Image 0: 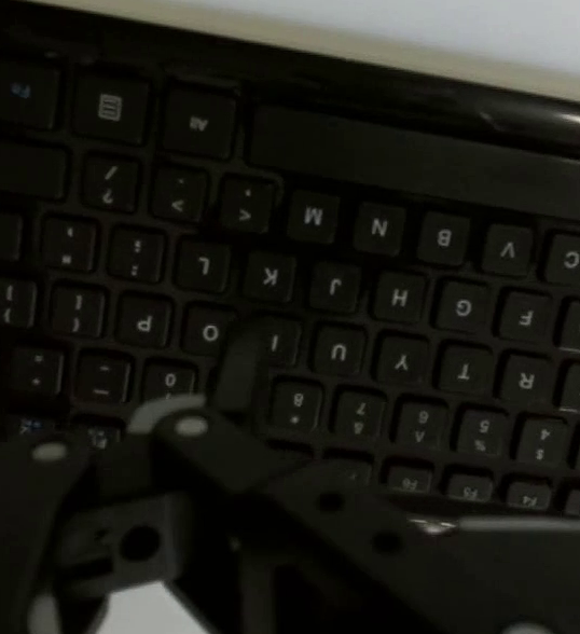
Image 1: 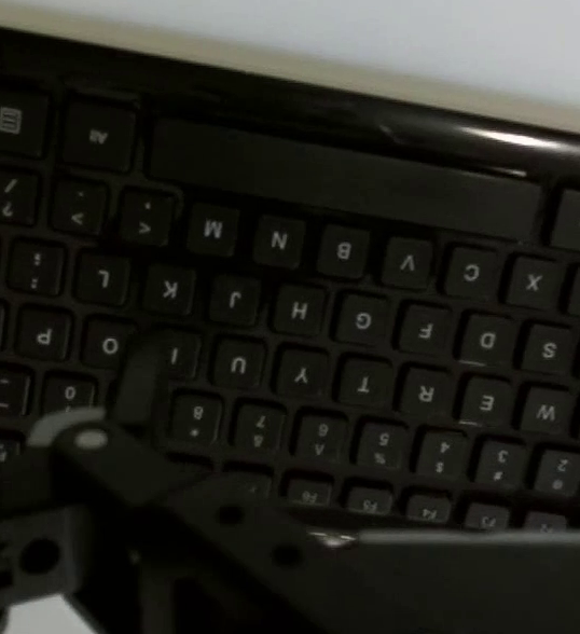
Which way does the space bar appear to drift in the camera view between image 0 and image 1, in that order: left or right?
left
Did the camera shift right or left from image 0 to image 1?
right
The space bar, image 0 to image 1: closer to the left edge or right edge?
left edge
